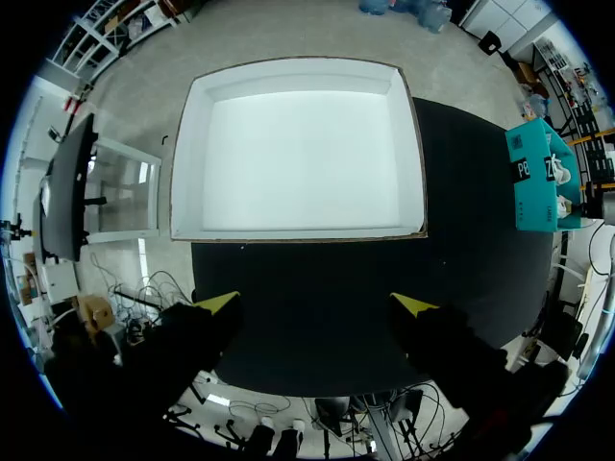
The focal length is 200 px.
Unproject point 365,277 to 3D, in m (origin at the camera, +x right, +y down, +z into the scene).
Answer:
(0.098, 0.093, 0.354)

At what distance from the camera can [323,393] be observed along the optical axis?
0.366 meters

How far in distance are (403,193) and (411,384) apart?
0.488m

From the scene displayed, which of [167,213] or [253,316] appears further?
[167,213]

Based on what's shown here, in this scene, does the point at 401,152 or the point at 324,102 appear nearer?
the point at 401,152

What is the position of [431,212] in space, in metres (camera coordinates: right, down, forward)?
(0.236, -0.026, 0.349)

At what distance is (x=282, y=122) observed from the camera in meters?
0.344

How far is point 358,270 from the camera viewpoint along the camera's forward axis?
35.4 centimetres

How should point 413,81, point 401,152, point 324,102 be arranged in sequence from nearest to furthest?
point 401,152 < point 324,102 < point 413,81

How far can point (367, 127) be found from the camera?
343 mm

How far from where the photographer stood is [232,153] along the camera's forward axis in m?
0.348

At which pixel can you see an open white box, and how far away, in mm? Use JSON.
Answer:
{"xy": [299, 145], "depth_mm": 346}

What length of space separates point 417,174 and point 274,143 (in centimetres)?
25.1

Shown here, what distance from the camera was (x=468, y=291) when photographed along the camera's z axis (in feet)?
1.154

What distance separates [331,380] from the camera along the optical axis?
364 mm

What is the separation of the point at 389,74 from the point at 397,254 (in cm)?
33.8

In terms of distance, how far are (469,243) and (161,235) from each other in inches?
64.69

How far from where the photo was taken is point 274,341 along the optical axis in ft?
1.187
